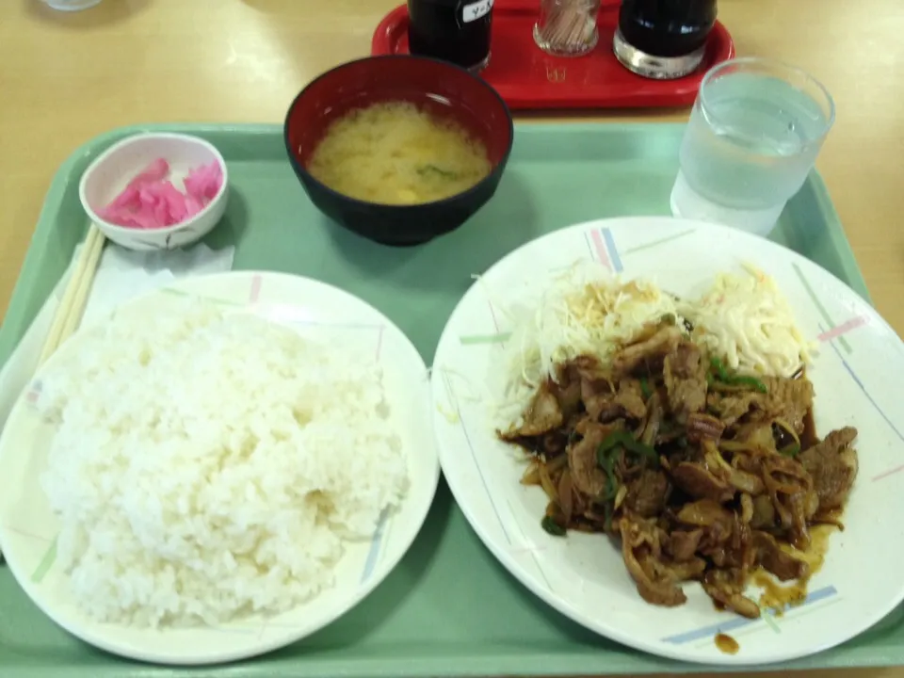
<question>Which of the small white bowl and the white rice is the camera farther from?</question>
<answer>the small white bowl</answer>
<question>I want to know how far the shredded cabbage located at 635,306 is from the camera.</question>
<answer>0.508m</answer>
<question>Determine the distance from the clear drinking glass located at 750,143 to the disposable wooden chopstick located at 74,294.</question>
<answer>0.380m</answer>
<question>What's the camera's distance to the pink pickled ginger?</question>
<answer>0.568m</answer>
